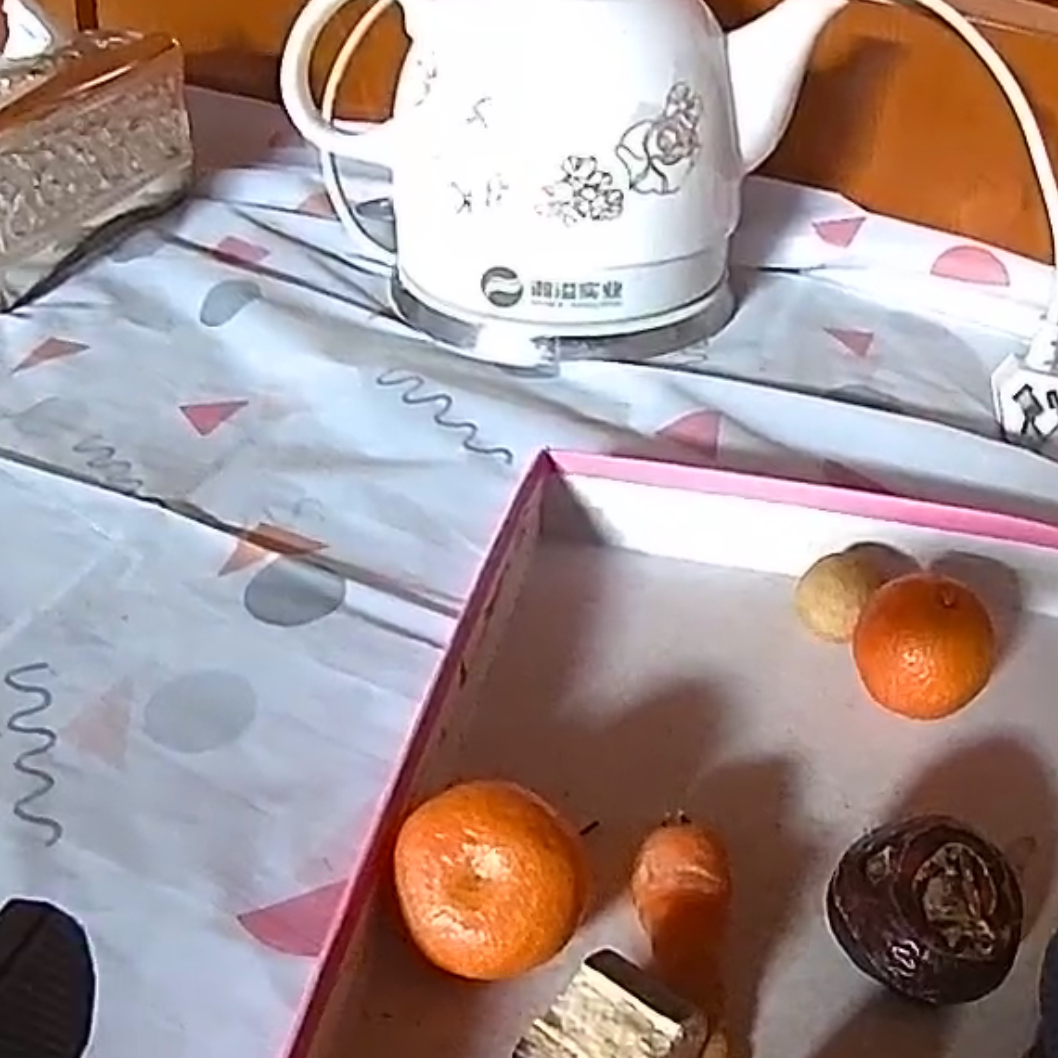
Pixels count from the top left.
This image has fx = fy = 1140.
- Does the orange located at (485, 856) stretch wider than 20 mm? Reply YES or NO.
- YES.
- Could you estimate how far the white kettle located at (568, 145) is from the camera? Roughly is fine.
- 41 cm.
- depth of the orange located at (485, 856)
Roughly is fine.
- 22 cm.
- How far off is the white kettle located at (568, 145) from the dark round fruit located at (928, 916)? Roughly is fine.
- 31 cm.
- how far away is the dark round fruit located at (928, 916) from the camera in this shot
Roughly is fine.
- 22 cm.
